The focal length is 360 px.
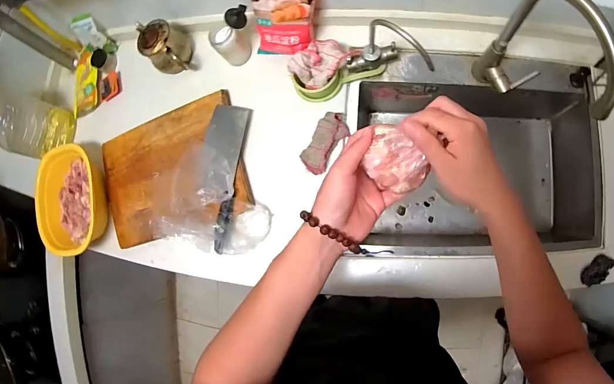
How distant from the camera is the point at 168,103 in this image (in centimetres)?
87.7

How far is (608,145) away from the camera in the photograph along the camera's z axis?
595mm

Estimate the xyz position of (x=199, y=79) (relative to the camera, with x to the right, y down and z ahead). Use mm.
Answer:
(-274, -262, 828)

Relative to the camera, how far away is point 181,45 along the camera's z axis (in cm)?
76.5

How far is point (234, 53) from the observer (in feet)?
2.423

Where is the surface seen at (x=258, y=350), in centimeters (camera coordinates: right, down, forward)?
(-5.9, 16.9, 35.9)

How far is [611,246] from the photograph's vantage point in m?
0.586

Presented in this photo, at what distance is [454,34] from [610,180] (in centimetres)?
50.0

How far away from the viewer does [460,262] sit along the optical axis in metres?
0.656

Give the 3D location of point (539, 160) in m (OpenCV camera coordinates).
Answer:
(0.631, -0.071, 0.835)

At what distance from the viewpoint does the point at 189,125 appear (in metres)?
0.783

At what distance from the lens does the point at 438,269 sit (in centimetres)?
66.1

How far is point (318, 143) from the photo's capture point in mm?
710
